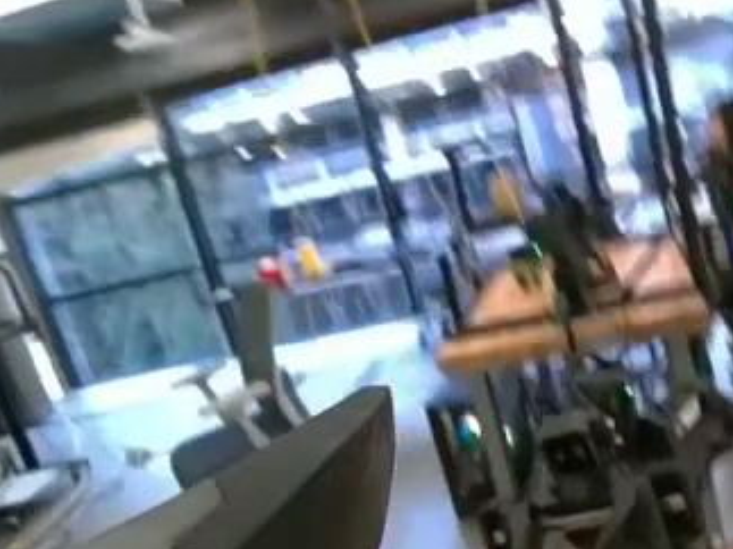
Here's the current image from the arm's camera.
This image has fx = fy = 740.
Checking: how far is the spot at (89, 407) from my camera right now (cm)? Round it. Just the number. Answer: 550
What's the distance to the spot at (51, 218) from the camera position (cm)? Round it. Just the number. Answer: 553
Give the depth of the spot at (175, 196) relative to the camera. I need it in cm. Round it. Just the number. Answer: 525
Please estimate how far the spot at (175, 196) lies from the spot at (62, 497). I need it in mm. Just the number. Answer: 1979
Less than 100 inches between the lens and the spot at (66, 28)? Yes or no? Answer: No.
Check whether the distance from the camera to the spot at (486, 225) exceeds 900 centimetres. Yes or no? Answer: No.
